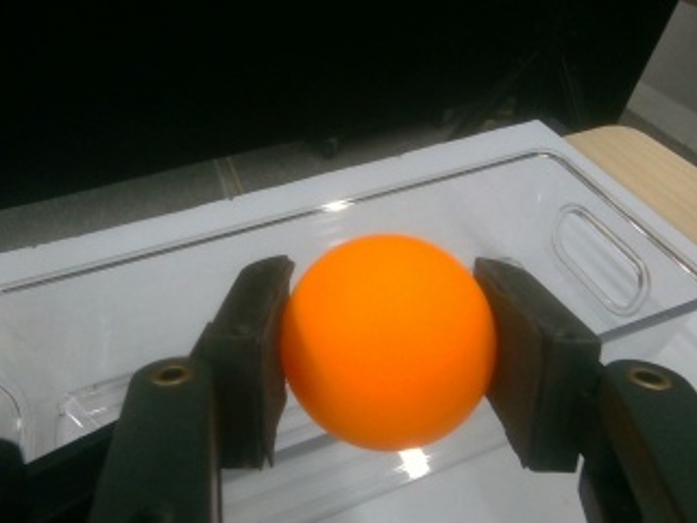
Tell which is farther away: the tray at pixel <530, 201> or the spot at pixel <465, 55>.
spot at pixel <465, 55>
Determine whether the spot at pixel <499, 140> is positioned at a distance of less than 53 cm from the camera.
yes
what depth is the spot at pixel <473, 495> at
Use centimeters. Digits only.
19.1
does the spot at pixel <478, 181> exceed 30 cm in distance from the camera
no
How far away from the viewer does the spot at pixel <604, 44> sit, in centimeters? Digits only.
115.8
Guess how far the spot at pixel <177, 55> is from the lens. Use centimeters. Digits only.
95.5
